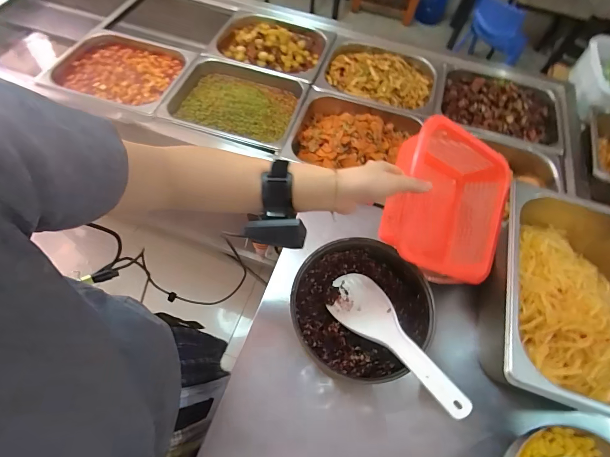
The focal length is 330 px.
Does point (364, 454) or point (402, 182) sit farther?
point (364, 454)

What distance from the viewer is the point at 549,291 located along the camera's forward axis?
48.3 cm

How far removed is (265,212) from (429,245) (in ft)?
0.882

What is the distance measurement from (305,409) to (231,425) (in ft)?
0.360

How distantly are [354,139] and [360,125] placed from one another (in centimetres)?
4.7

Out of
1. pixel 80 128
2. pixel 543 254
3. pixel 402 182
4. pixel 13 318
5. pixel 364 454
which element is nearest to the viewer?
pixel 13 318

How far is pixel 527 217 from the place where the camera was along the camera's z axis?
0.591 meters

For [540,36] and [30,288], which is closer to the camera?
[30,288]

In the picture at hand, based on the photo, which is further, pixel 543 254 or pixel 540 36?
pixel 540 36

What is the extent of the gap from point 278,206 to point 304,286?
18.6cm

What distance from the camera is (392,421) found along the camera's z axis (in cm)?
47.3

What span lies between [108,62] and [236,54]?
342mm

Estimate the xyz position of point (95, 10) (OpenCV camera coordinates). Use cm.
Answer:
(-72.3, -75.3, 112.9)

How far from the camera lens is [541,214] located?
0.576 meters

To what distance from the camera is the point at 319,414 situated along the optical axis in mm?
483

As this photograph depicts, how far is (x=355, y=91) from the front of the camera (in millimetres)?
878

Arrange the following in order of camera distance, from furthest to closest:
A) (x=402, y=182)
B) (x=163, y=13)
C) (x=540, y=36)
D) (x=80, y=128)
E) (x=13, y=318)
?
1. (x=540, y=36)
2. (x=163, y=13)
3. (x=402, y=182)
4. (x=80, y=128)
5. (x=13, y=318)

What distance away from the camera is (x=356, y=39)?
96.1 cm

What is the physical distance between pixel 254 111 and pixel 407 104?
41.0 cm

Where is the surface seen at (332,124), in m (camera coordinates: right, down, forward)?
(0.067, -0.249, 0.784)

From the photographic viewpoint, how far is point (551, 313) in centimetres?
47.4

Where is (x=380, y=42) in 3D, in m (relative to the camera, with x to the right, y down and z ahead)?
(0.224, -0.554, 0.975)

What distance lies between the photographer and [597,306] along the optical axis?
1.504 ft
